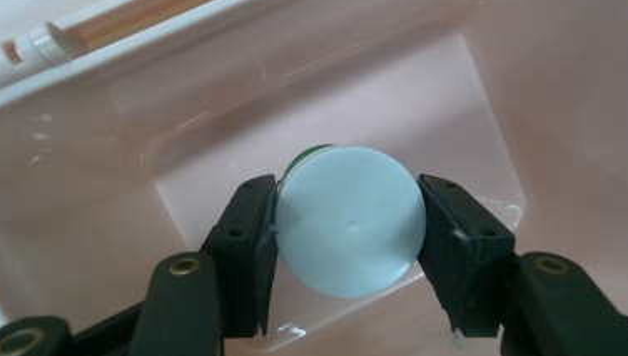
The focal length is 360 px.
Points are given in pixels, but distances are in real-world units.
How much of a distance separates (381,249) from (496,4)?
174 millimetres

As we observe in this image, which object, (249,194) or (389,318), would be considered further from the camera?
(389,318)

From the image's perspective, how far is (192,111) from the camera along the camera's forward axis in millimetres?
200

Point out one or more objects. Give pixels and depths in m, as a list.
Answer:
- pale blue-white cap (351,221): 0.090 m

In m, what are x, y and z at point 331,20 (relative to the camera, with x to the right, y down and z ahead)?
(0.010, -0.089, 0.206)

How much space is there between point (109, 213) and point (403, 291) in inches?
6.90

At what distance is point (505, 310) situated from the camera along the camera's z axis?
0.237 ft

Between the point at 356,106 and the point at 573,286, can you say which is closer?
the point at 573,286

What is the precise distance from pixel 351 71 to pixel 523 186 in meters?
0.133

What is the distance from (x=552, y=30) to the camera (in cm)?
17.2

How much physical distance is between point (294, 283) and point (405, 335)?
0.082 meters

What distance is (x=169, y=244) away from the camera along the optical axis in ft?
0.641

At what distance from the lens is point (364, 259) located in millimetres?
90

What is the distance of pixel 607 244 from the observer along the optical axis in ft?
0.598

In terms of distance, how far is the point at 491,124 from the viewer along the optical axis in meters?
0.227

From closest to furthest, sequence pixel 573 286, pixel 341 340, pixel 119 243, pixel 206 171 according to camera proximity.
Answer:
pixel 573 286 → pixel 119 243 → pixel 206 171 → pixel 341 340

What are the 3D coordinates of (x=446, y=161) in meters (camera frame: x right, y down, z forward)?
(0.083, -0.010, 0.226)

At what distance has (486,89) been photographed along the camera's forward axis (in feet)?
0.730
